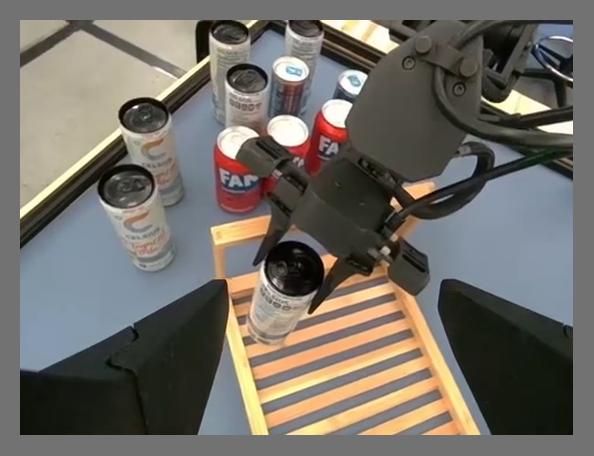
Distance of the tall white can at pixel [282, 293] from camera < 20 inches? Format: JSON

{"estimate": true}

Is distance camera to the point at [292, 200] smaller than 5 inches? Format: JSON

{"estimate": false}

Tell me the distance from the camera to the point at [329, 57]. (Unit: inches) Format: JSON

{"estimate_in": 31.0}

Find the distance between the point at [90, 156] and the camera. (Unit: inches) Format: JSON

{"estimate_in": 21.4}

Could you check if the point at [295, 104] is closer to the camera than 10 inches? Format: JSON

{"estimate": false}

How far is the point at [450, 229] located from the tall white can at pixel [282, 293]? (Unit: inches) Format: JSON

{"estimate_in": 15.3}

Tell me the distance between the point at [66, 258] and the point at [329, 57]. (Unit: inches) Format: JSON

{"estimate_in": 24.5}

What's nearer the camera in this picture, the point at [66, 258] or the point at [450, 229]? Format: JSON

{"estimate": "point at [66, 258]"}

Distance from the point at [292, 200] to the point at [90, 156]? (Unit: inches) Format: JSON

{"estimate_in": 15.3}

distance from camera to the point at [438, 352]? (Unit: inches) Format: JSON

{"estimate_in": 18.8}

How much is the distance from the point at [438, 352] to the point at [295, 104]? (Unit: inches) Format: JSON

{"estimate_in": 16.0}

